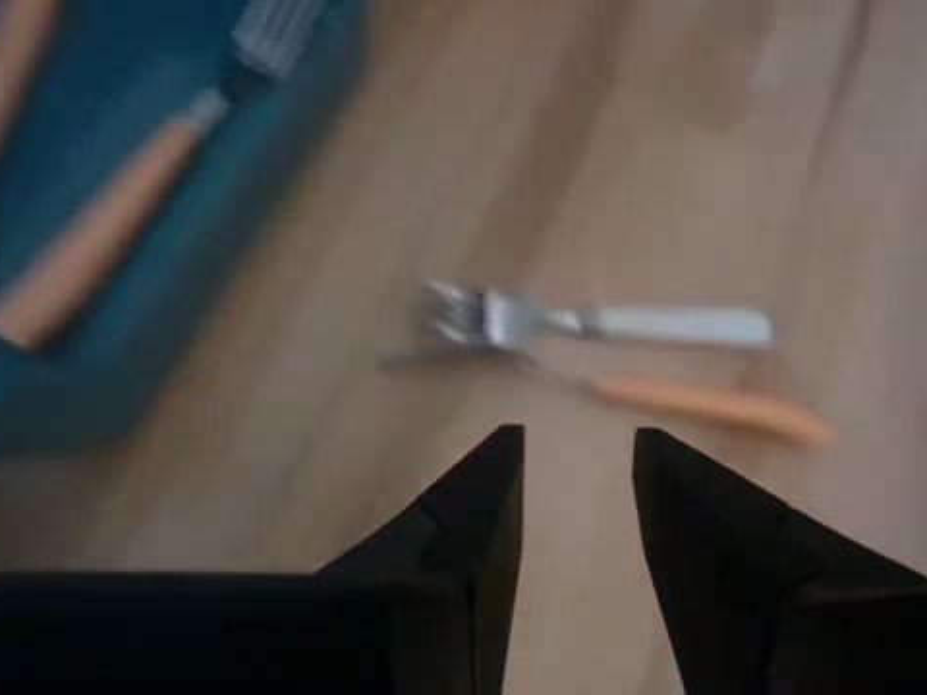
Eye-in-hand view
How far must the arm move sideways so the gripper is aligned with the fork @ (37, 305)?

0.196 m to the left

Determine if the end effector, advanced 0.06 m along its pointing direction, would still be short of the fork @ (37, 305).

yes

